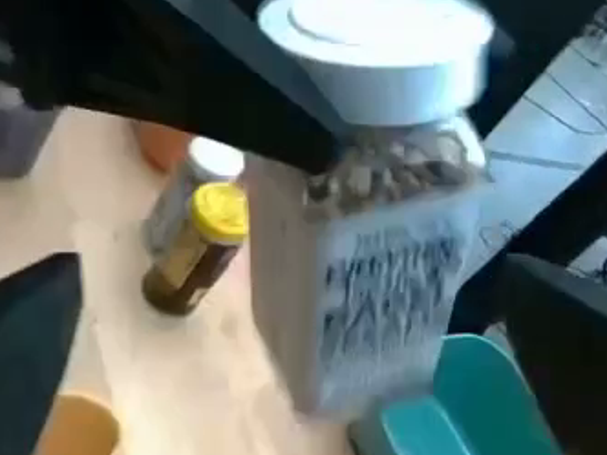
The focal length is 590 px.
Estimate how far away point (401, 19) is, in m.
0.116
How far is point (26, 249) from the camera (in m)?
0.448
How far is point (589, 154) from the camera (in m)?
3.907
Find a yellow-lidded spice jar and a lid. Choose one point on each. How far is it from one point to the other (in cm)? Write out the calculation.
Yellow-lidded spice jar: at (211, 238), depth ≈ 41.1 cm
Lid: at (218, 198), depth ≈ 42.2 cm
Gap in the image plane ≈ 2.8 cm
Depth gap = 42.2 − 41.1 = 1.1 cm
Distance = √(gap in the image plane² + depth gap²) = √(2.8² + 1.1²) = 3.0 cm
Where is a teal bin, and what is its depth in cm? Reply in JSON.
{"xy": [457, 443], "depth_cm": 49.6}
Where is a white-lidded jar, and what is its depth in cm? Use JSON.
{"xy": [214, 159], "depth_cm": 45.6}
